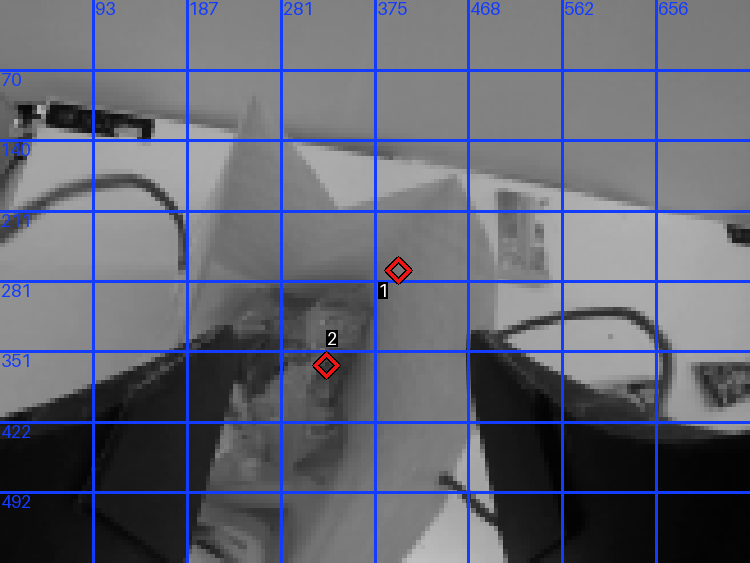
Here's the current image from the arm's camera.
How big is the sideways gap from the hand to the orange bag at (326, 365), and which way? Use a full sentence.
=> The horizontal offset in the image from the tool tip to the orange bag at (326, 365) is 0.028 metres to the left.
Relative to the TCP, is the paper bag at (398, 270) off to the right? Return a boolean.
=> True
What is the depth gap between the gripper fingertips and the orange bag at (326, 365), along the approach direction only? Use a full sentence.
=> In the gripper's forward direction, the gap from the tips to the orange bag at (326, 365) measures 0.108 metres.
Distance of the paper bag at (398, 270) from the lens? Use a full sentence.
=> The paper bag at (398, 270) is at a depth of 0.344 metres.
